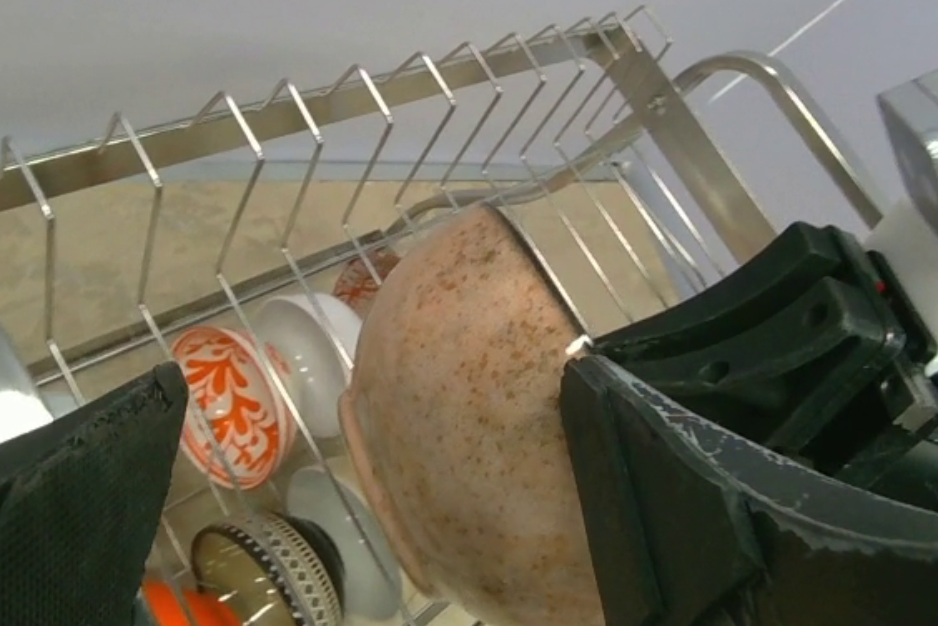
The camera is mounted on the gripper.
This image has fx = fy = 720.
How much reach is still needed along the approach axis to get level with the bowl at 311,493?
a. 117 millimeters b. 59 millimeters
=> a.
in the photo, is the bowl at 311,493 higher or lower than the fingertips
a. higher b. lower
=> b.
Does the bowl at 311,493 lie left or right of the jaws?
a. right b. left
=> b.
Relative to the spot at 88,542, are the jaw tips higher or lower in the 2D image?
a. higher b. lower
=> a.
